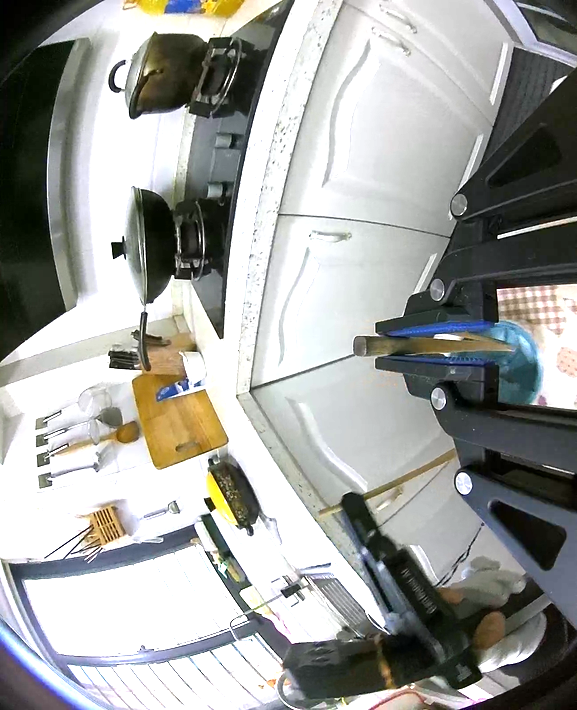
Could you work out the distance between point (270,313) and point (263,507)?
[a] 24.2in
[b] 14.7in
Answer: a
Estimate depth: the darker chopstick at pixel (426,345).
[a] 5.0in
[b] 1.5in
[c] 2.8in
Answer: a
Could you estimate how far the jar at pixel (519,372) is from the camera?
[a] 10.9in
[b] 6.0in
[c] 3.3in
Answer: a
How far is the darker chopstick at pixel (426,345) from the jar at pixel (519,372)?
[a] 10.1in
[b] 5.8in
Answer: a
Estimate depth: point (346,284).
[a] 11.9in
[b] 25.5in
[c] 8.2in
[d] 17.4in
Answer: b
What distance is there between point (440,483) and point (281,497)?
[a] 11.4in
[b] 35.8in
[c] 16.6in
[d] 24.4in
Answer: c
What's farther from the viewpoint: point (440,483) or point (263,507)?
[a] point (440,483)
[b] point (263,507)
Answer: b
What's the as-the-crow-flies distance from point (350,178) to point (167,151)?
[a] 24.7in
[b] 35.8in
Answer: a
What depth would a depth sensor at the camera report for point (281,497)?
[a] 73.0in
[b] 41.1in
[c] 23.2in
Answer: c
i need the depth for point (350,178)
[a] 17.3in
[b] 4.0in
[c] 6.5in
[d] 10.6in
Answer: a
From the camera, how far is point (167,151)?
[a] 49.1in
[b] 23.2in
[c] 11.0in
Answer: b
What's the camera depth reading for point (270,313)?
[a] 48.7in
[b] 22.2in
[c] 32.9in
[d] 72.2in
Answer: b
